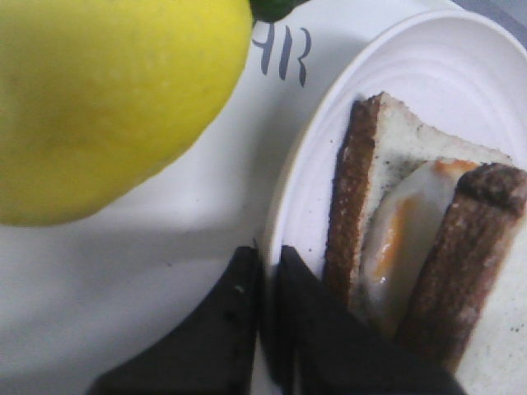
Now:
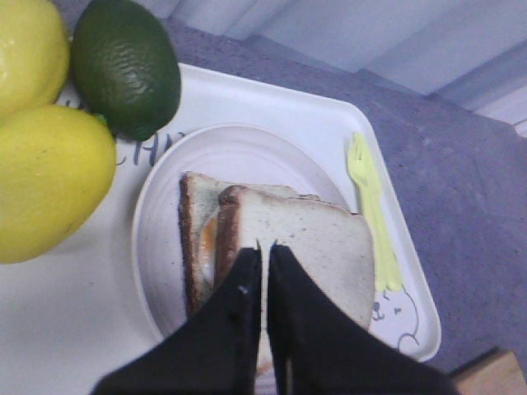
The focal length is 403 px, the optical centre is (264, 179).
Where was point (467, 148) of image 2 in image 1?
out of view
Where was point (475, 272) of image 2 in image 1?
out of view
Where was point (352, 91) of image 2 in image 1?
hidden
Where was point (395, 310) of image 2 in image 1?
out of view
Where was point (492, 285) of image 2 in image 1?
out of view
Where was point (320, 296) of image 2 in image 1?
on the gripper
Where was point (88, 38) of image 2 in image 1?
out of view
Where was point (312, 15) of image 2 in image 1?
out of view
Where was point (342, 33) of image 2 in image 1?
out of view
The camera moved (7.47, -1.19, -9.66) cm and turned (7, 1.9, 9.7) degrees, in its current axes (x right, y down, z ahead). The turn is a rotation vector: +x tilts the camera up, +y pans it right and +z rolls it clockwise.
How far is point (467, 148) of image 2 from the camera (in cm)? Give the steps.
Match in image 1: out of view, so can't triangulate
Estimated depth ≈ 64.2 cm
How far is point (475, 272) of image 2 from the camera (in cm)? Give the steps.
Match in image 1: out of view, so can't triangulate
Estimated depth ≈ 50.0 cm
